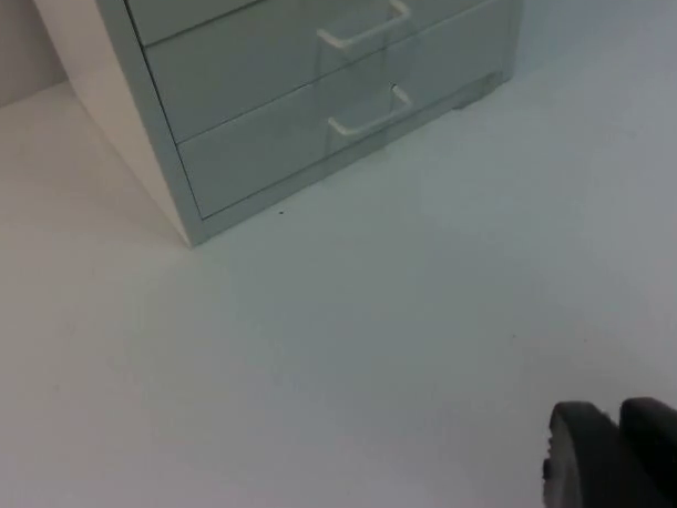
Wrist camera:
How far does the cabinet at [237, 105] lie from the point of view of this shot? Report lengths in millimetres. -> 484 mm
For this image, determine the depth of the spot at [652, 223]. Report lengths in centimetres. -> 52.8 cm
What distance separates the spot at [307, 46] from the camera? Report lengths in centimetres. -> 48.8 cm
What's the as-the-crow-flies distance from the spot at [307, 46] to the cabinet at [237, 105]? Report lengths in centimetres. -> 6.6 cm
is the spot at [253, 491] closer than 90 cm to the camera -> Yes
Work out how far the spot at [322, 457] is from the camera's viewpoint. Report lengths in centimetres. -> 42.2 cm
